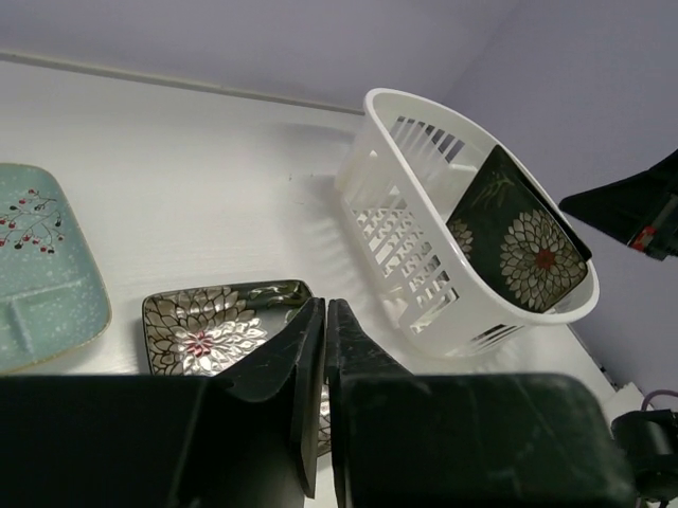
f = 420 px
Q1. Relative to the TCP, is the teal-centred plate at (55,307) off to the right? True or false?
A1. False.

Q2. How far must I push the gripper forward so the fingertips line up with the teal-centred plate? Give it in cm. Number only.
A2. 11.3

